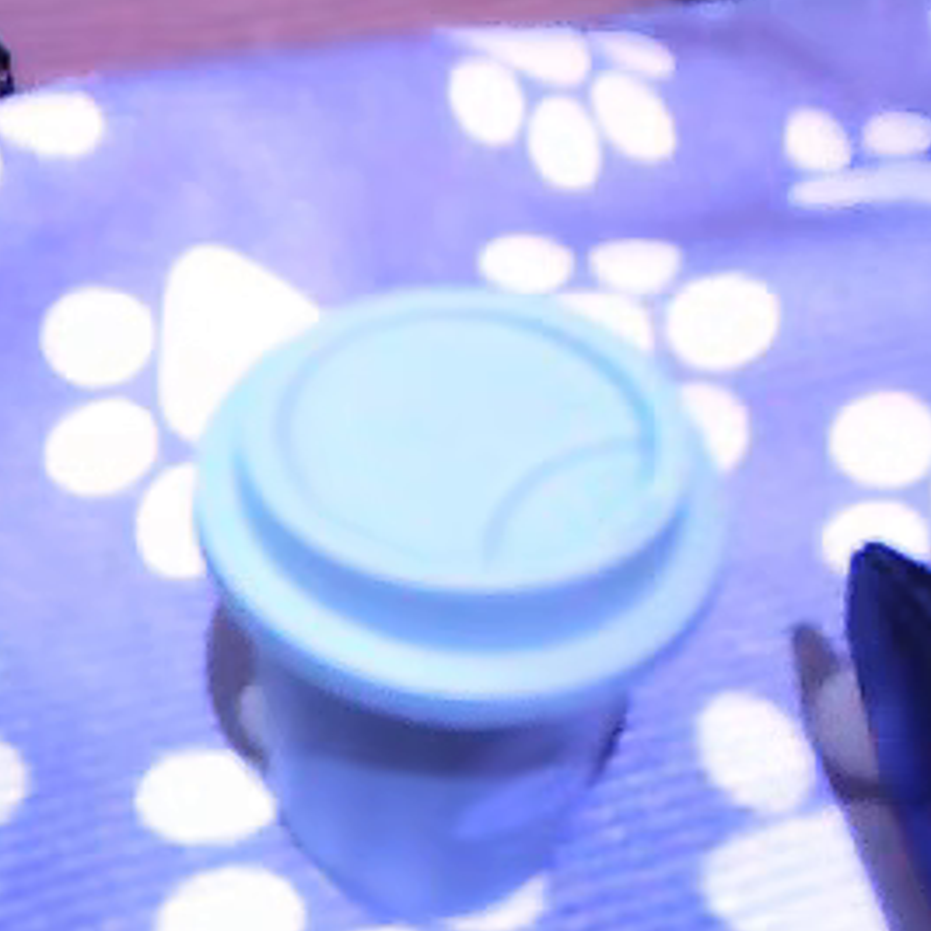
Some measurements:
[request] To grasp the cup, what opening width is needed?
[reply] 0.03 metres
